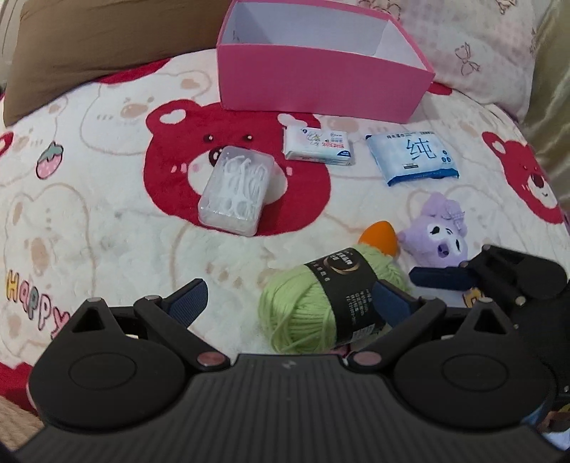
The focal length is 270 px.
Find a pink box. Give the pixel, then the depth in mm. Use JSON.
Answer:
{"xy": [321, 82], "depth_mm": 304}

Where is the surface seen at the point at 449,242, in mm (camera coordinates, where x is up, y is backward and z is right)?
(-24, -241, 170)

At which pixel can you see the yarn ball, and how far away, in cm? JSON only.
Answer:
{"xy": [331, 303], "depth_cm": 17.0}

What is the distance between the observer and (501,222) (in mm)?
300

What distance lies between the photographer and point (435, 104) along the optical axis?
1.348 ft

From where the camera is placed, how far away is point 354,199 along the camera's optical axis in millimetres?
298

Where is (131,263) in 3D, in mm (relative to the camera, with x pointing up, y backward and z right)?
(-44, -227, -153)

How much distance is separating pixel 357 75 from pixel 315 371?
33.2 cm

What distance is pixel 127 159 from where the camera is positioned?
292 mm

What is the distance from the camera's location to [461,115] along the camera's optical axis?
1.351ft

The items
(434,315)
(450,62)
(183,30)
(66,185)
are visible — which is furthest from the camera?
(450,62)

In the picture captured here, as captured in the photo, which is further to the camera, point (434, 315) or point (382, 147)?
point (382, 147)

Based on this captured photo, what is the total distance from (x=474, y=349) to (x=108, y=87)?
558 millimetres

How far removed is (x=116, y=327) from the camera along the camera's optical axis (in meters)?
0.07

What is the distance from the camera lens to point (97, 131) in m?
0.31

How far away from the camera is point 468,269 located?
15.9 centimetres

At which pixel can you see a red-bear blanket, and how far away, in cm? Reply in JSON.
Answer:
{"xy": [106, 214], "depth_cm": 25.0}

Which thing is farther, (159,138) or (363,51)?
(363,51)

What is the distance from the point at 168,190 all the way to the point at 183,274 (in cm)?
10.4

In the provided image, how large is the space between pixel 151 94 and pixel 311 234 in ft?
1.10
